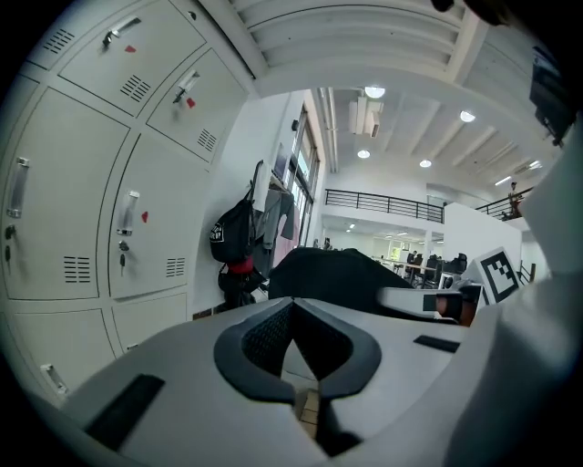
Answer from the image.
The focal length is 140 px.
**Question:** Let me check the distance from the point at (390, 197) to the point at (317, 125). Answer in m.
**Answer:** 4.5 m.

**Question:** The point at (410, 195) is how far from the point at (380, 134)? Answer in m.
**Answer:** 3.1 m.

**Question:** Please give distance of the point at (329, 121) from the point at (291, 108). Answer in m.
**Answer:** 2.6 m.

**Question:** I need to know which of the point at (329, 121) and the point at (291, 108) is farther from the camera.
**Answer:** The point at (329, 121).

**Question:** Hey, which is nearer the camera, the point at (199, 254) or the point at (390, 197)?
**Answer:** The point at (199, 254).

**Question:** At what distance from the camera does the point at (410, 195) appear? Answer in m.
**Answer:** 5.1 m.

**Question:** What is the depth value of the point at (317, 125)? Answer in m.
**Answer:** 3.7 m.

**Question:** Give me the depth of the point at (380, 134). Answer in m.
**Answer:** 4.3 m.

